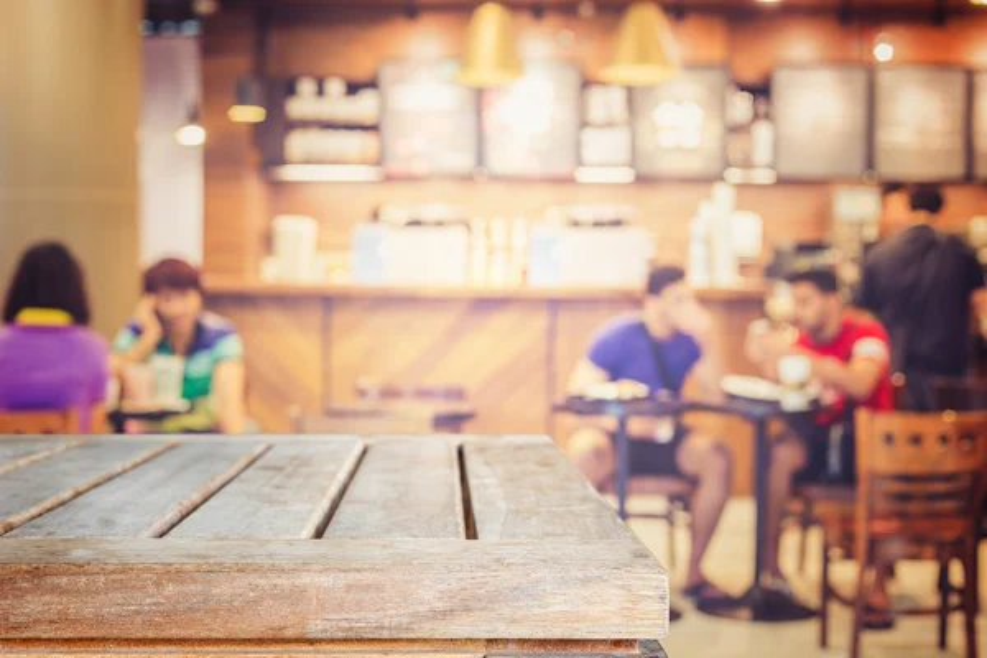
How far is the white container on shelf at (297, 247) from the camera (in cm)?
655.1
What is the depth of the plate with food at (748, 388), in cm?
410.9
